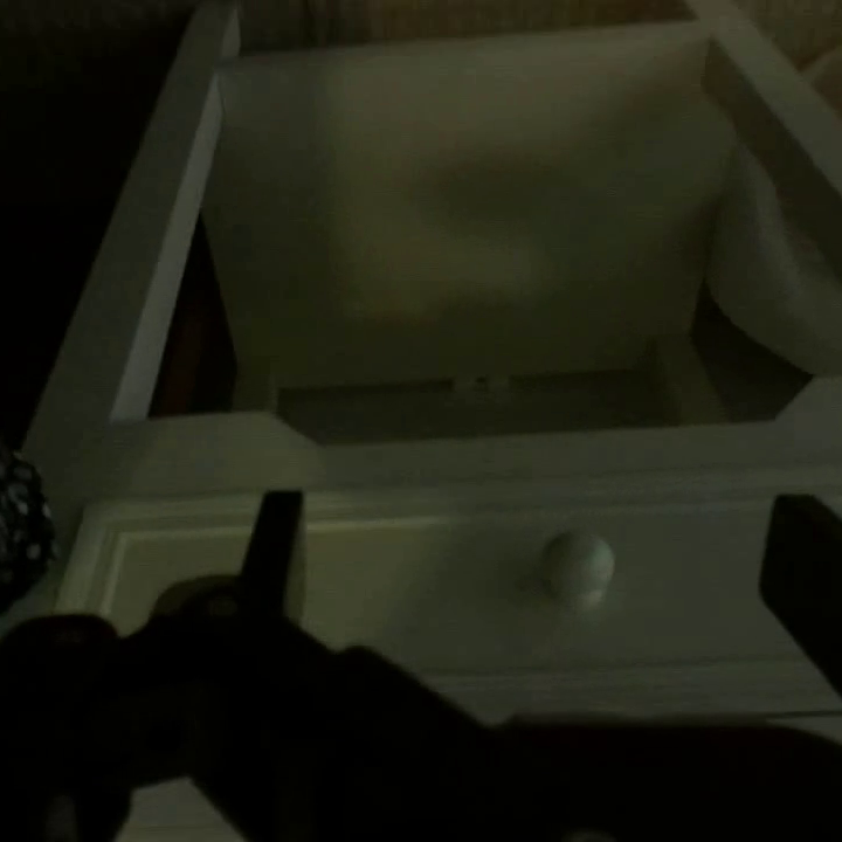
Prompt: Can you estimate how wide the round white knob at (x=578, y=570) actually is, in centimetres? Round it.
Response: Roughly 2 cm.

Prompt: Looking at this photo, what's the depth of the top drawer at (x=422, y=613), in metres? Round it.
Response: Close to 0.24 m.

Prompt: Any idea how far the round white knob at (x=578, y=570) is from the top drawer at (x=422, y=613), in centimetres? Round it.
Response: Just about 4 cm.

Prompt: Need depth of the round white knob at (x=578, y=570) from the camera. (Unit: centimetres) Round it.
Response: 23 cm.

